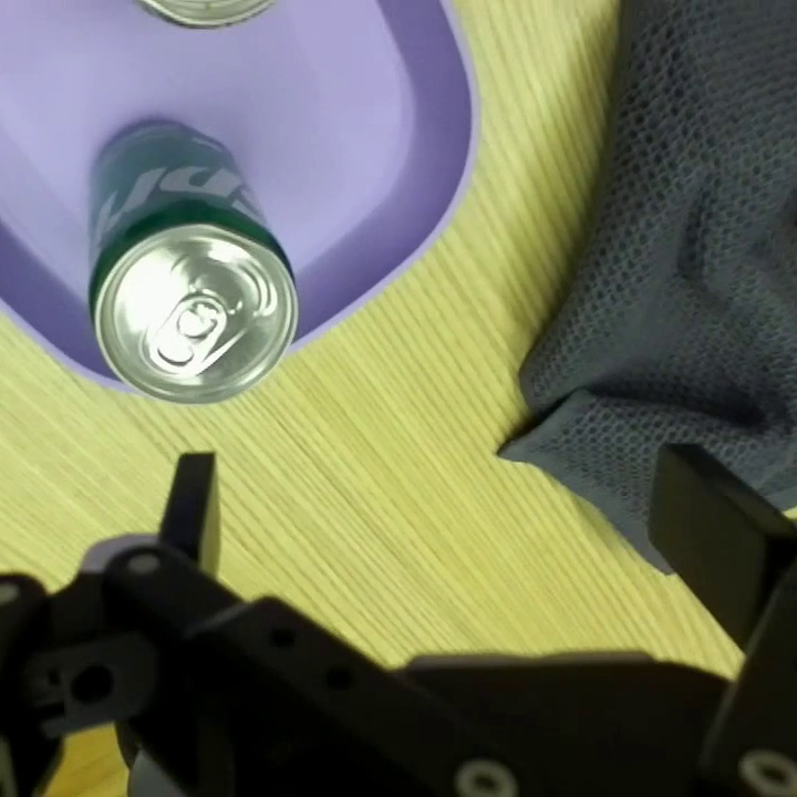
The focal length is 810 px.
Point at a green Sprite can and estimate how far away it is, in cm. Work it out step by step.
Position in the image: (190, 283)
Opposite edges: (92, 262), (288, 262)
Apparent size = 288 - 92 = 196 px
Actual size ≈ 5.2 cm
Depth = focal length × actual size / apparent size = 810 × 5.2 / 196 = 21.5 cm
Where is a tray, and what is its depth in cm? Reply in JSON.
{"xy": [3, 84], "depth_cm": 27.9}
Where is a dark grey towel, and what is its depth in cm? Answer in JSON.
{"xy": [761, 341], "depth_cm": 37.2}
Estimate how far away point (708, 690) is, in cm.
9.3
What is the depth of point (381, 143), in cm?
31.5
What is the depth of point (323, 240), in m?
0.331
